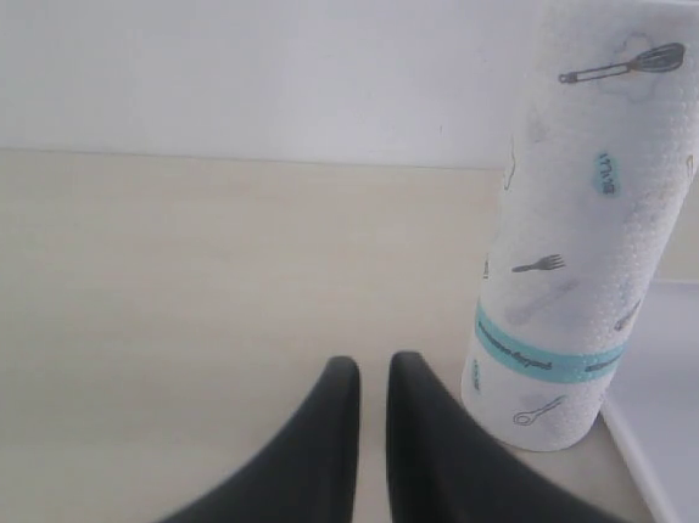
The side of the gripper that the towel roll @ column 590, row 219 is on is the right.
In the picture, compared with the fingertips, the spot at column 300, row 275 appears higher.
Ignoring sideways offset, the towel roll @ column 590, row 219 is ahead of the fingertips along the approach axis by 0.15 metres.
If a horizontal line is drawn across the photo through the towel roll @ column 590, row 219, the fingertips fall below it.
